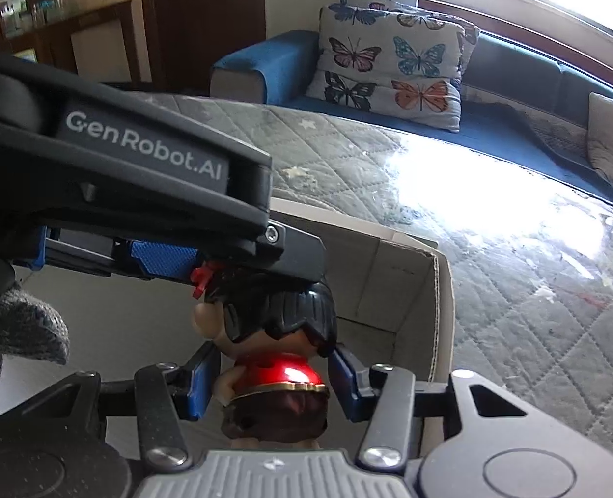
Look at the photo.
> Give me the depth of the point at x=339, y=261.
Approximately 203 millimeters.
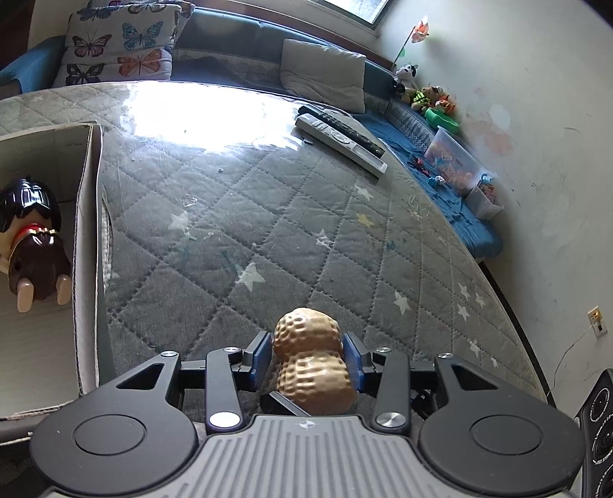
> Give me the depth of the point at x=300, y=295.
Approximately 213 millimeters.
